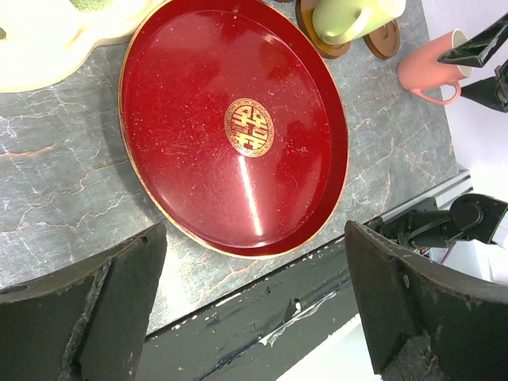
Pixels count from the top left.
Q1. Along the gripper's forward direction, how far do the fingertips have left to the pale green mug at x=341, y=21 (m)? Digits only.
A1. 0.350

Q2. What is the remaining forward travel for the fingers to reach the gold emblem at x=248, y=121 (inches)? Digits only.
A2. 8.7

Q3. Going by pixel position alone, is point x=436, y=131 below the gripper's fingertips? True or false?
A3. False

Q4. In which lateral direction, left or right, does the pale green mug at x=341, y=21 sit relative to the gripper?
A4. right

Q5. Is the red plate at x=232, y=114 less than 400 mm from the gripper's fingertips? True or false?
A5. True

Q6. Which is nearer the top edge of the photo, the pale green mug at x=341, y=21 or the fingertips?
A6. The pale green mug at x=341, y=21

